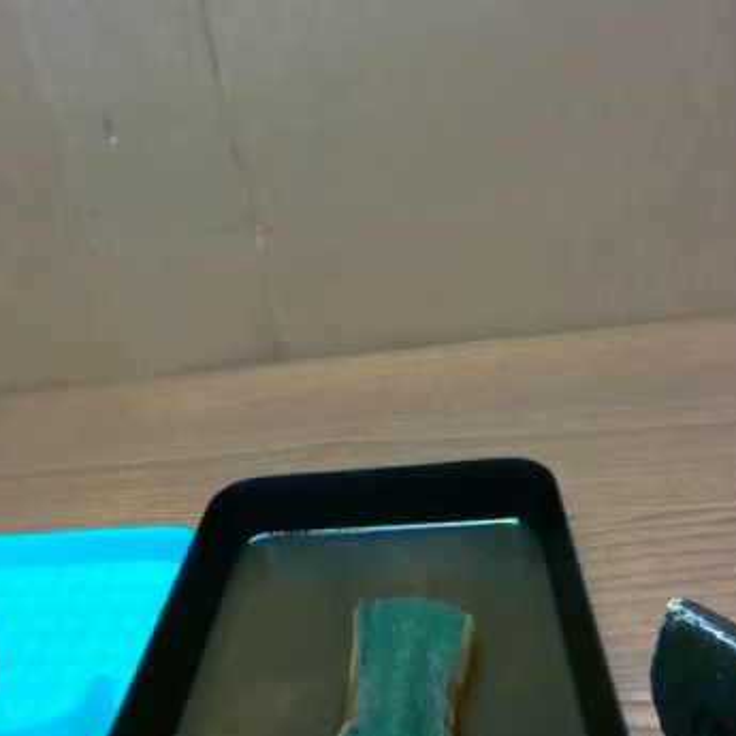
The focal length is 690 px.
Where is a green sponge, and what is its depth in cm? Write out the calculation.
Position in the image: (412, 630)
Opposite edges: (350, 679), (460, 693)
Span in the image = √((460 − 350)² + (693 − 679)²) = 111 px
Actual span ≈ 4.4 cm
Depth = focal length × actual span / span in the image = 690 × 4.4 / 111 = 27.4 cm
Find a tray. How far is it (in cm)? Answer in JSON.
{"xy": [444, 532], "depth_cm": 38.7}
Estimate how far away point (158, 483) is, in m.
0.499
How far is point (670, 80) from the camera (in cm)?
51.9
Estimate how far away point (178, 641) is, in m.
0.323
